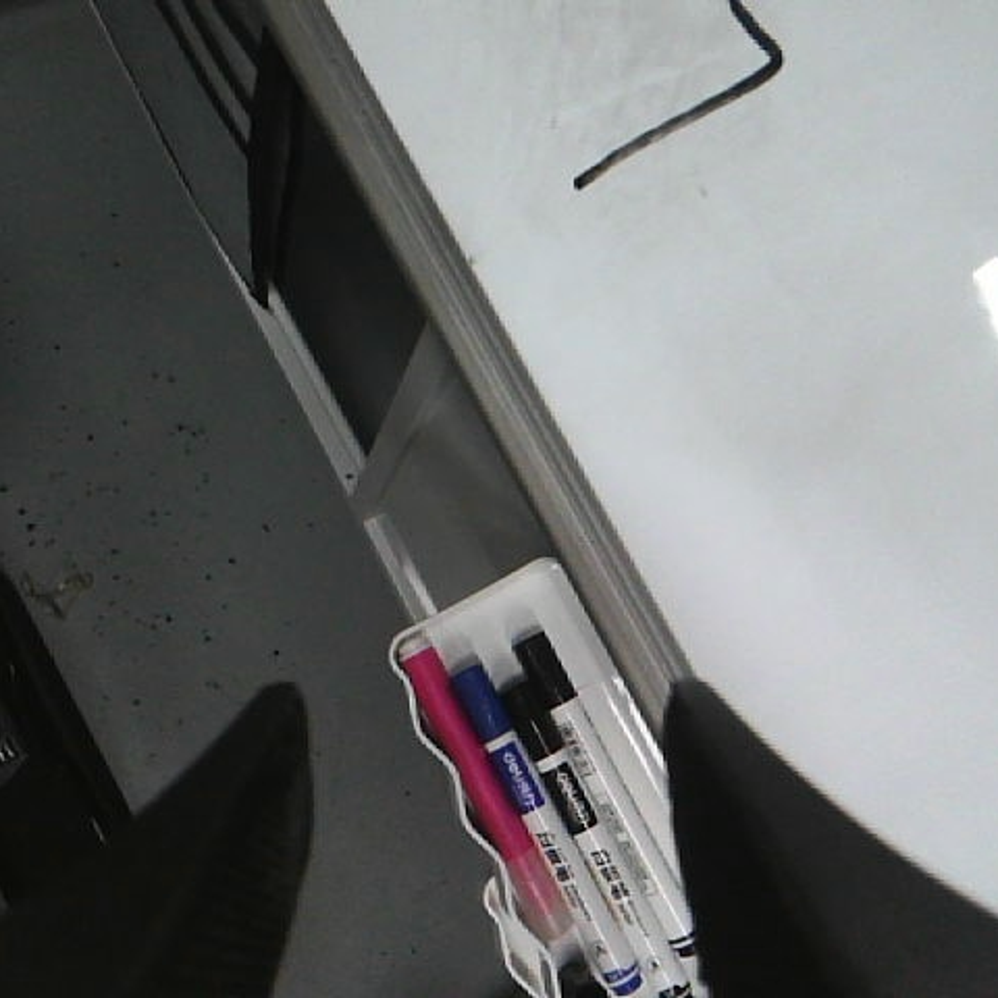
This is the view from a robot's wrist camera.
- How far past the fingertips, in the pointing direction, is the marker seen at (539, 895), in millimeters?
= 230
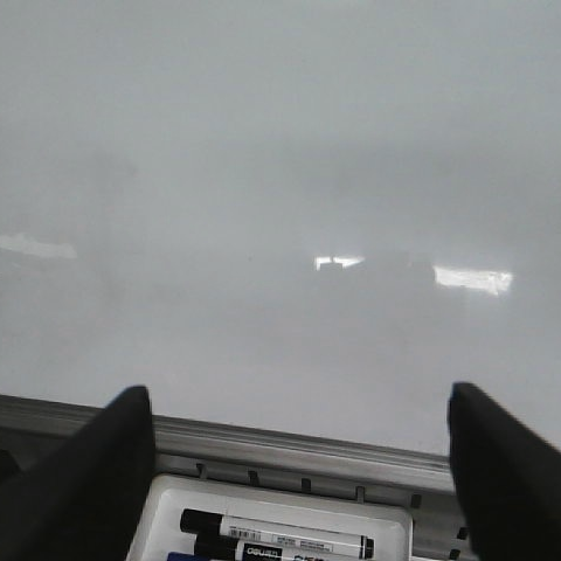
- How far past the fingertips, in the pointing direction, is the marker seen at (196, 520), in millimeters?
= 240
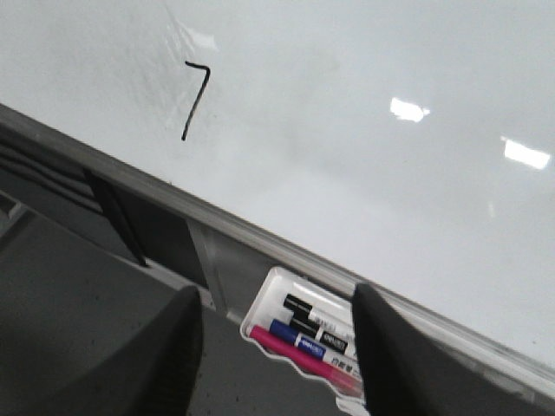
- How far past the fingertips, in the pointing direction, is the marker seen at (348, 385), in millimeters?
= 236
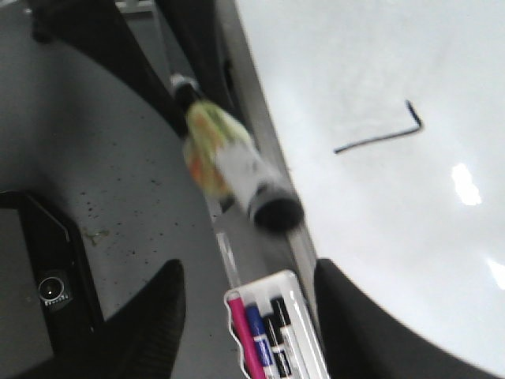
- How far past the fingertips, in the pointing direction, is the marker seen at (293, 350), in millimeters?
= 229
